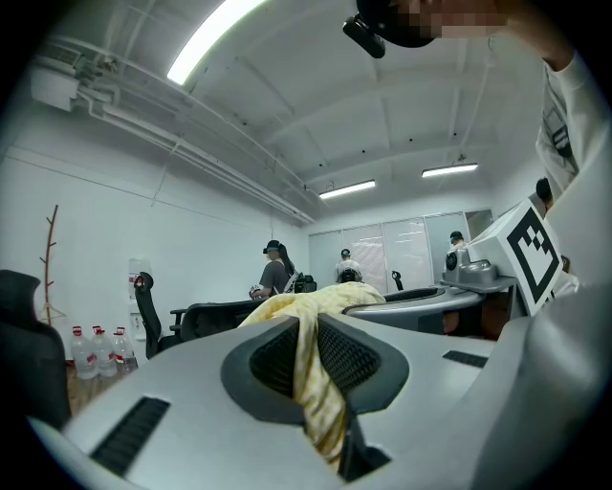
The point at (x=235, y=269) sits 2.42 metres from the camera.
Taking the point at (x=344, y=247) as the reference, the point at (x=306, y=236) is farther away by 0.67 metres.
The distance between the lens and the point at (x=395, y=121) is 1.90 metres.
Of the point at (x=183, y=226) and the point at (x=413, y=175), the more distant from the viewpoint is the point at (x=413, y=175).
